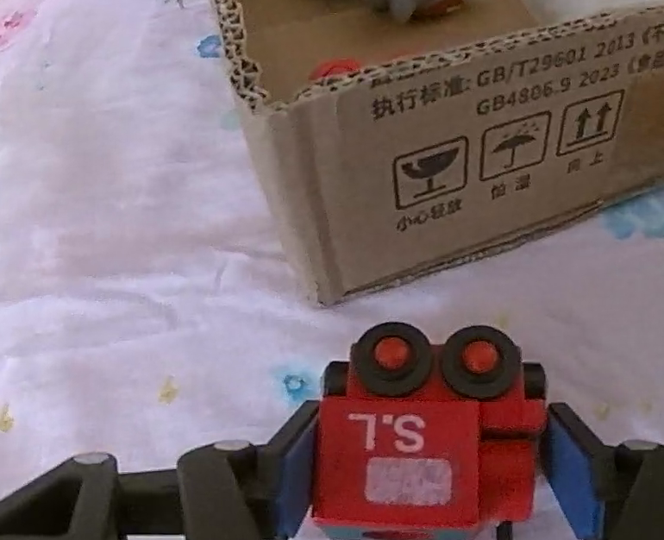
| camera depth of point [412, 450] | 12.4 centimeters |
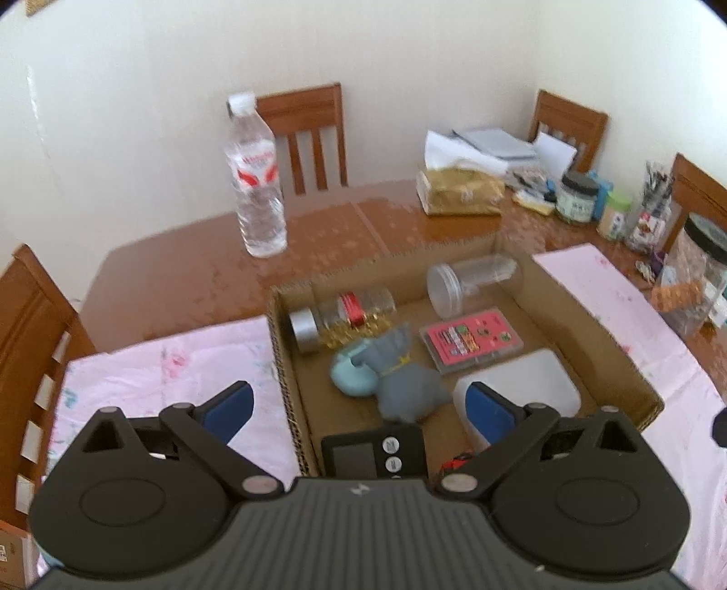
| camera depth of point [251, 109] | 33.7 centimeters |
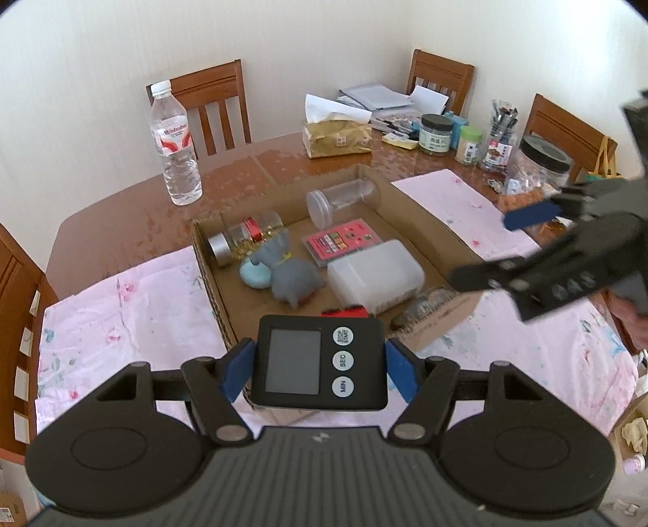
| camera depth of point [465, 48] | 95.6 centimeters |
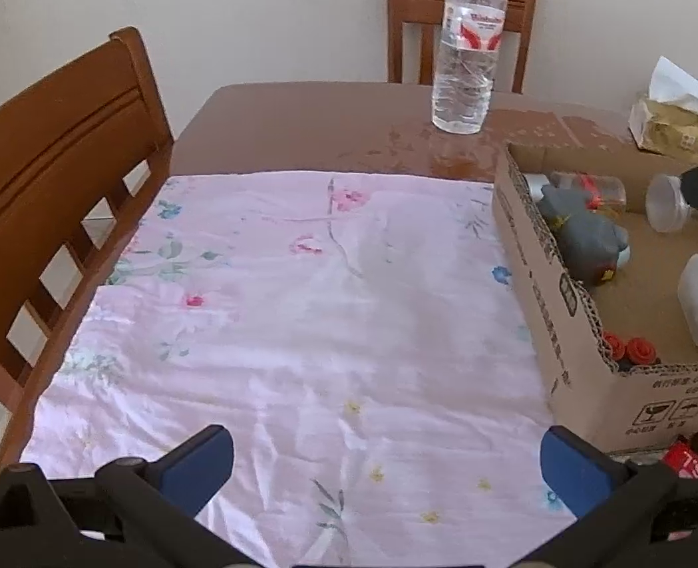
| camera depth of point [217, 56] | 122.7 centimeters |
